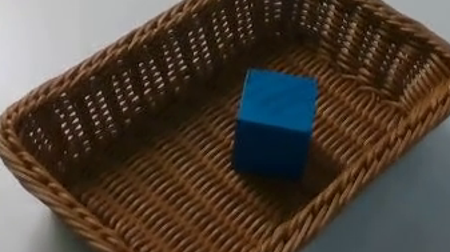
Grasp planning: width of the blue cube near <277, 114> in cm? -> 4.9
What is the true length of the blue cube near <277, 114>, not its size in pixels in cm? -> 7.2
Give me the depth of the blue cube near <277, 114>. Use cm. -> 53.1
I'd like the distance from the camera to the basket near <122, 143>. Use cm. -> 58.0
